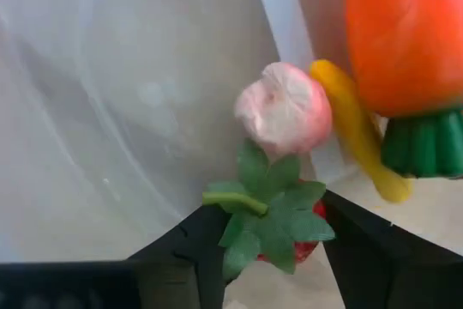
Looking at this photo directly, which side of the picture is the green stem at (435, 144) on, left or right?
A. left
B. right
Answer: B
Suppose the red toy strawberry at (274, 218) is centered in the frame; which way should the camera turn to center the green stem at (435, 144) instead, right or left?
A. right
B. left
Answer: A
